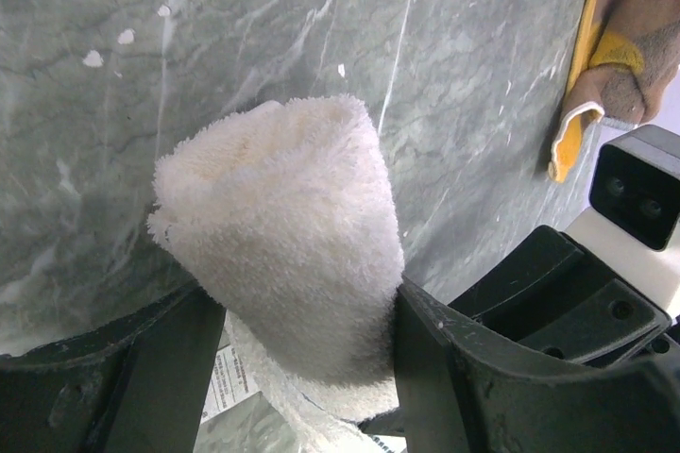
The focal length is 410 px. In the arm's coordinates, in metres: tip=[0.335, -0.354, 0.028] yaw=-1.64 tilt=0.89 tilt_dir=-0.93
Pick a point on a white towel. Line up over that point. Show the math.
White towel: pixel (274, 221)
Spot straight below the gripper: (302, 276)
Error right in the image: about -0.028 m
Error up in the image: about 0.033 m
Image right, in the arm's axes = (cos(yaw), sin(yaw)) = (cos(-1.64), sin(-1.64)) = (-0.069, -0.998)
Image up, in the arm's axes = (-sin(yaw), cos(yaw)) = (0.998, -0.069)
Move = error right * image right + error up * image up = -0.028 * (-0.069, -0.998) + 0.033 * (0.998, -0.069) = (0.035, 0.026) m
New position = tip + move = (0.335, -0.354) + (0.035, 0.026) = (0.370, -0.328) m
Distance to move = sqrt(0.035^2 + 0.026^2) = 0.044 m
Lined up already (within 0.02 m)? 0.044 >= 0.02, so no
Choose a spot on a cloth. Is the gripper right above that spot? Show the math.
Cloth: pixel (638, 33)
Spot straight below the gripper: (302, 276)
Error right in the image: about 0.344 m
Error up in the image: about 0.105 m
Image right, in the arm's axes = (cos(yaw), sin(yaw)) = (cos(-1.64), sin(-1.64)) = (-0.069, -0.998)
Image up, in the arm's axes = (-sin(yaw), cos(yaw)) = (0.998, -0.069)
Move = error right * image right + error up * image up = 0.344 * (-0.069, -0.998) + 0.105 * (0.998, -0.069) = (0.081, -0.351) m
New position = tip + move = (0.335, -0.354) + (0.081, -0.351) = (0.416, -0.705) m
Distance to move = sqrt(0.081^2 + (-0.351)^2) = 0.360 m
Lined up (within 0.02 m)? 0.360 >= 0.02, so no
